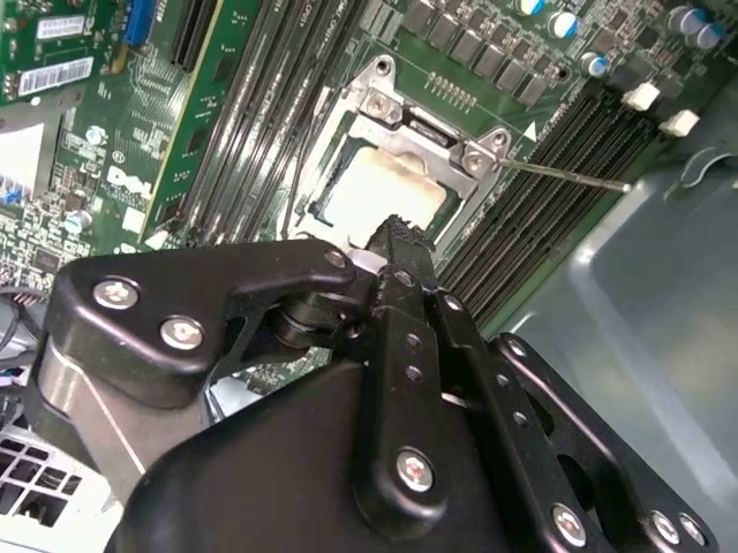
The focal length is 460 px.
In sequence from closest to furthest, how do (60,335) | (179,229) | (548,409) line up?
1. (60,335)
2. (548,409)
3. (179,229)

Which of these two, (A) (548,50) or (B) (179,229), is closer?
(A) (548,50)

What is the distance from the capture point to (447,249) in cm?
21.7

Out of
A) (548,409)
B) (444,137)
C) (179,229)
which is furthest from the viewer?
(179,229)

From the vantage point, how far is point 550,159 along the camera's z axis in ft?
0.630

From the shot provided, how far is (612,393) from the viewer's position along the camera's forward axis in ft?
0.541

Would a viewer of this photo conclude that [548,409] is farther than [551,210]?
No

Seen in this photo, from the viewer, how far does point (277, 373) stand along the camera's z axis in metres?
0.266

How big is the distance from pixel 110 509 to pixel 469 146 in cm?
22.3

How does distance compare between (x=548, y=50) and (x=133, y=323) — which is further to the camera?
(x=548, y=50)

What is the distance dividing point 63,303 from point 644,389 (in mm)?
169

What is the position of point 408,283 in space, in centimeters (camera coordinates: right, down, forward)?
(1.1, 0.3, 12.5)

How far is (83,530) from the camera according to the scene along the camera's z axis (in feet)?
0.753

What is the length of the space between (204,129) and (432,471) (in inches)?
6.28

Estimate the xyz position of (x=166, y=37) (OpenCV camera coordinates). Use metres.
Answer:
(-0.076, -0.090, 0.173)

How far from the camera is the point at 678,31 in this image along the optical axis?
6.37 inches

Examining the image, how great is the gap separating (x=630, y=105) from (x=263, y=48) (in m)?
0.138

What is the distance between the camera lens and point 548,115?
184mm

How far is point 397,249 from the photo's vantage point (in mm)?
145

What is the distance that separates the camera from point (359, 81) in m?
0.177

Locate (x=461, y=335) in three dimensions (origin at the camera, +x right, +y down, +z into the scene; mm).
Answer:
(23, 15, 111)

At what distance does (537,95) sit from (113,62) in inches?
6.23

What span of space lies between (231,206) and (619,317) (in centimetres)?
17.0
